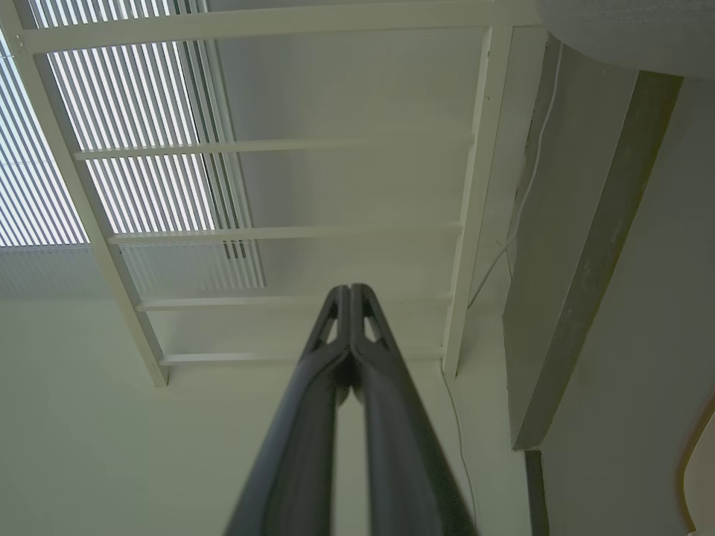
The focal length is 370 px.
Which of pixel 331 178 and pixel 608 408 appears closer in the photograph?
pixel 608 408

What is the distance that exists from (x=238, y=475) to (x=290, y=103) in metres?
0.973

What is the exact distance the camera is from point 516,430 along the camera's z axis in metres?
0.974

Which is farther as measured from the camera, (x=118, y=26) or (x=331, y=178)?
(x=331, y=178)

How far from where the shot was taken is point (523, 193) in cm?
91.4

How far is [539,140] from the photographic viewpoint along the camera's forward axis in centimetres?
80.7

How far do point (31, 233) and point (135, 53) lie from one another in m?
0.808

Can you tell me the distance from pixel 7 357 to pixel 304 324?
0.994m

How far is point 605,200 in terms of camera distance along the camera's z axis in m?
0.622

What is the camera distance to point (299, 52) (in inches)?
30.72

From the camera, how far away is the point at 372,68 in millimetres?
810

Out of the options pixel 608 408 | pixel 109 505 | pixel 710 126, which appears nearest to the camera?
pixel 710 126

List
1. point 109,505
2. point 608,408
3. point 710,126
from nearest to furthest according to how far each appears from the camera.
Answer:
point 710,126, point 608,408, point 109,505

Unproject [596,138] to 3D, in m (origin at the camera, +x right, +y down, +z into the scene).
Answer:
(0.407, -0.221, 0.622)

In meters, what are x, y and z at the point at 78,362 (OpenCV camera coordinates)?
(-0.877, 0.300, 1.077)

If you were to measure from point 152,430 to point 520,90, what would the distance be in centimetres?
131.5

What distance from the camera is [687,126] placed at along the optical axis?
0.521m

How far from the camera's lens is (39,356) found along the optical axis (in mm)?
1086

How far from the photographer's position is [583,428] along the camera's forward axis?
0.808 m

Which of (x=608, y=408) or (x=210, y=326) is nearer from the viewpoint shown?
(x=608, y=408)

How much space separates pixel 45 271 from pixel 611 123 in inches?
61.95

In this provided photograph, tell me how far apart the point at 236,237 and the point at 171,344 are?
462 millimetres

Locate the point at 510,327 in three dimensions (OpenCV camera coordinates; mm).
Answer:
(419, 162, 1011)
